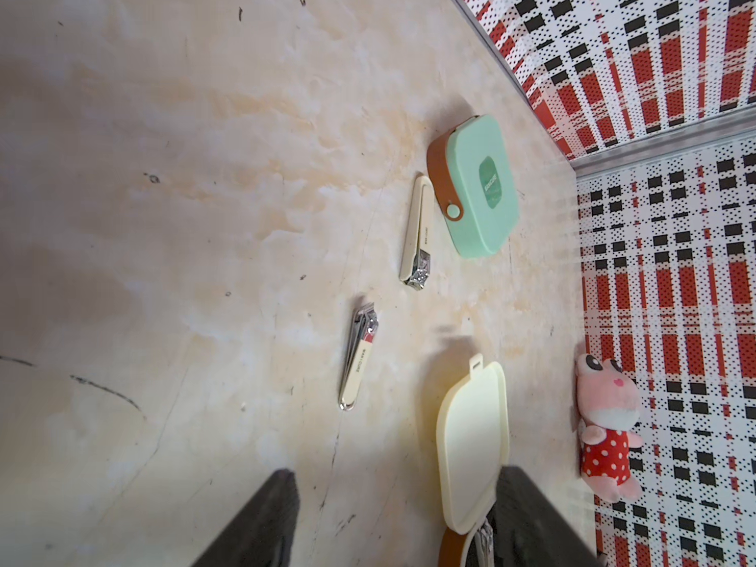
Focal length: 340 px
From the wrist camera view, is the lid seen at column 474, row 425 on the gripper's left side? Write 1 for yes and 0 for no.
0

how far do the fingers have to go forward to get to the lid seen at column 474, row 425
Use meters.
About 0.160 m

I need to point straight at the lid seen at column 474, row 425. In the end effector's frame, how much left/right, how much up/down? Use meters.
Right: 0.071 m, then down: 0.150 m

